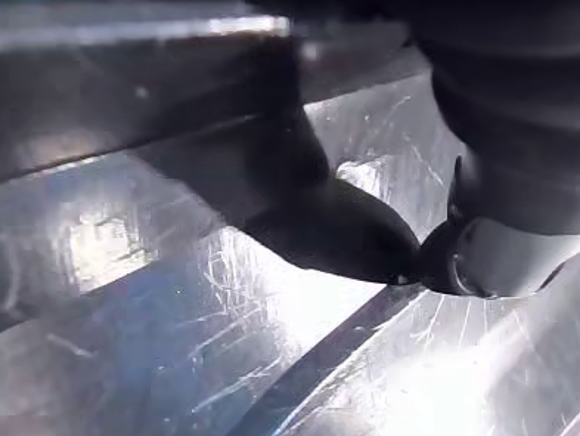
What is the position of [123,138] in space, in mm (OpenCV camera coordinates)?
(-34, -16, 91)

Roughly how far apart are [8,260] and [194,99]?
91 mm

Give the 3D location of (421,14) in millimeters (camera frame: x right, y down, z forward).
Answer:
(21, -33, 71)

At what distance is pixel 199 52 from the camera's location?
0.254 ft

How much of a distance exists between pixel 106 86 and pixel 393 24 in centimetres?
5.6

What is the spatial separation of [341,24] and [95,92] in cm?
4.7

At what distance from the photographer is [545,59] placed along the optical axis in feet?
0.22

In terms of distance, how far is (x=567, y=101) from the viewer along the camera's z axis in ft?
0.23

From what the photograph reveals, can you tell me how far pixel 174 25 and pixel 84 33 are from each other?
0.01 metres

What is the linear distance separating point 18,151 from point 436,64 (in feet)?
0.25

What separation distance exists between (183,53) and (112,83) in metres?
0.01

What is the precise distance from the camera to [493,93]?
0.08 meters

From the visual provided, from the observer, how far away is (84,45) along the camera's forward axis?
2.58 inches

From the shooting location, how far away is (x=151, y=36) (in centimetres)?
7.0

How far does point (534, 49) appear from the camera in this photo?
0.220 feet

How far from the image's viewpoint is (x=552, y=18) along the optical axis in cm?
6.2

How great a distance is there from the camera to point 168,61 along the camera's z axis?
0.249 feet

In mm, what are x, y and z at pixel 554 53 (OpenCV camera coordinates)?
(40, -25, 66)
